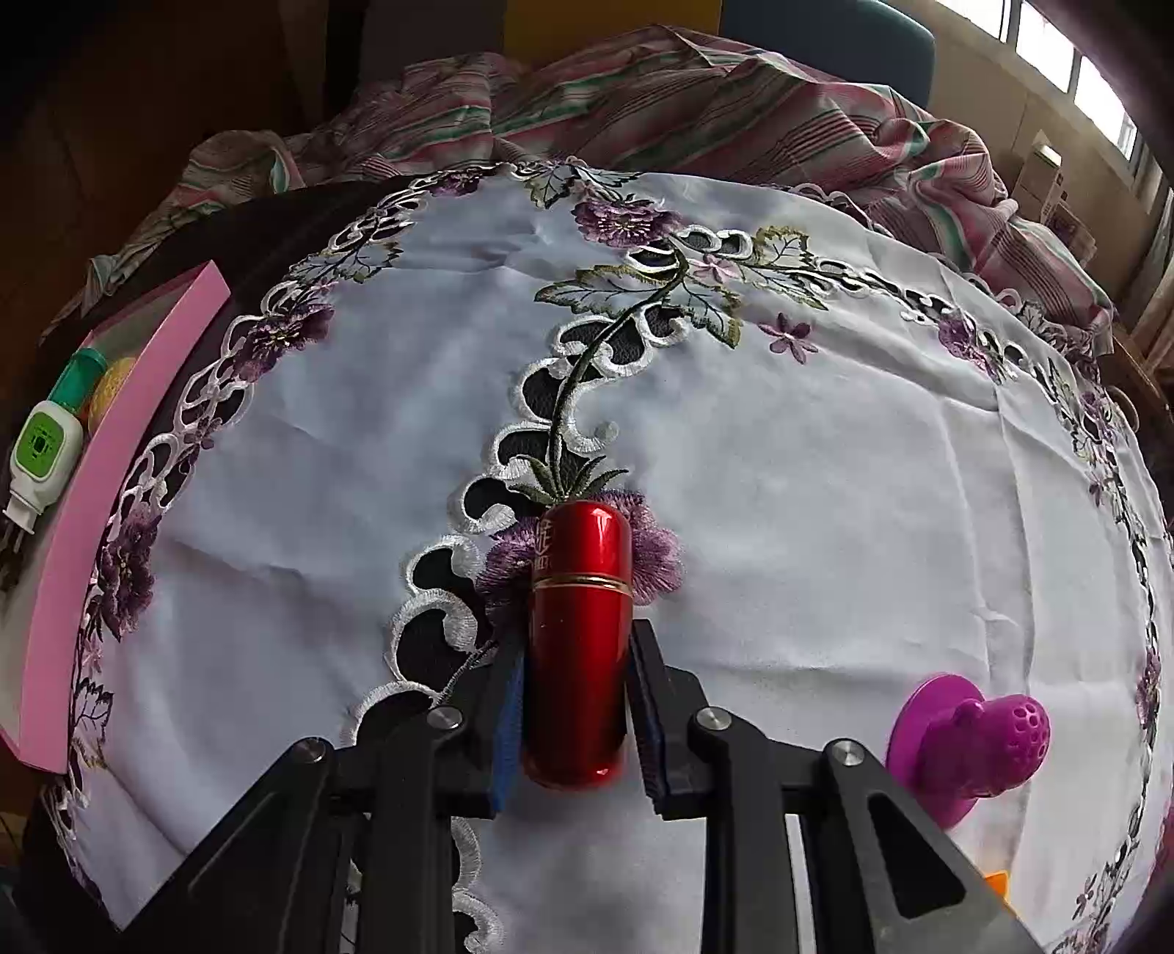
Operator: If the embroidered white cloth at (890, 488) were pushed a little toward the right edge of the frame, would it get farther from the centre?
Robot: Yes.
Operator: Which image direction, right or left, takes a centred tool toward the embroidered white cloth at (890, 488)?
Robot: Right.
